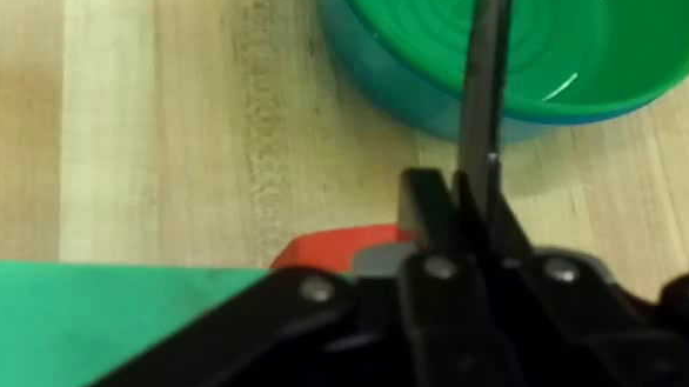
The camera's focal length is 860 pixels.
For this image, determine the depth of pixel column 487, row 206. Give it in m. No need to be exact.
0.15 m
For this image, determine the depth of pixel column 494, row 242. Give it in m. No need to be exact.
0.14 m
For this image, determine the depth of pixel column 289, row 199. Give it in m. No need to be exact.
0.26 m
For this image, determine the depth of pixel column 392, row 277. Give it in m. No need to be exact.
0.13 m
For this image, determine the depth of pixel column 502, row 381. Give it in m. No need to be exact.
0.10 m
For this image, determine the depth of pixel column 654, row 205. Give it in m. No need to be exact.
0.29 m
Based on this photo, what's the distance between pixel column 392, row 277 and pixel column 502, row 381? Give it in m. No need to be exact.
0.04 m
